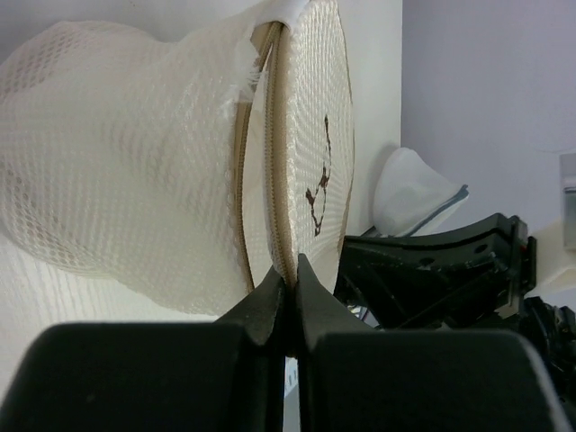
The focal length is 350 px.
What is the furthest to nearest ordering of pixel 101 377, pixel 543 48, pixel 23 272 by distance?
pixel 543 48
pixel 23 272
pixel 101 377

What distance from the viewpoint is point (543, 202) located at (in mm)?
616

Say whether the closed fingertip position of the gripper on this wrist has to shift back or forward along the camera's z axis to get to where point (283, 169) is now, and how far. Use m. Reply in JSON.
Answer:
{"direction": "back", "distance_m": 0.039}

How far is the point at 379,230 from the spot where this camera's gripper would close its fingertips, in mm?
484

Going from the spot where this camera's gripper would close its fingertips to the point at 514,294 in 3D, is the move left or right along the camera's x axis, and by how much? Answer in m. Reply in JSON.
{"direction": "right", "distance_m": 0.114}

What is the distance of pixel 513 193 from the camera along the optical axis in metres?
0.640

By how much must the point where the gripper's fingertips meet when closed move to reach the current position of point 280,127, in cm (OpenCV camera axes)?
(-0.2, -4.6, -4.0)

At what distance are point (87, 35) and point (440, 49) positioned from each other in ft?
2.019

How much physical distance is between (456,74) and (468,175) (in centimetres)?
19.0

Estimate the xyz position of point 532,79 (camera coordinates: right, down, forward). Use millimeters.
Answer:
(391, -225, 569)

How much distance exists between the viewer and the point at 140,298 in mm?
271

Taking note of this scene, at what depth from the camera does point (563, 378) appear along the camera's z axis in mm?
197

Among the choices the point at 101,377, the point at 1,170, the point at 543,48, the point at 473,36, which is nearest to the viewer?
the point at 101,377

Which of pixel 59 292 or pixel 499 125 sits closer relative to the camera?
pixel 59 292

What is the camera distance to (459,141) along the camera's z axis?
2.187ft

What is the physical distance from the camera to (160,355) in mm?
33

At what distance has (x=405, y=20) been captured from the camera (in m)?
0.644

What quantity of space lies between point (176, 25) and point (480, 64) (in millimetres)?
549

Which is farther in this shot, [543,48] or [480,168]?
[480,168]

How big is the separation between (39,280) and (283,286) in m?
0.187

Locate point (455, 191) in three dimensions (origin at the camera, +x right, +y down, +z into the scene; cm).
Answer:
(26.1, -4.2, 56.2)

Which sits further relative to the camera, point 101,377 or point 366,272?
point 366,272

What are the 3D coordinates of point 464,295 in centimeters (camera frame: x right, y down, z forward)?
(9.9, 4.5, 20.3)

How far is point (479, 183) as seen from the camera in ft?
2.200

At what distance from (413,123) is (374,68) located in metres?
0.208

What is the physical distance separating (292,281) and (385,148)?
0.543 m

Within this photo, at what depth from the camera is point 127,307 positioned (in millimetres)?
263
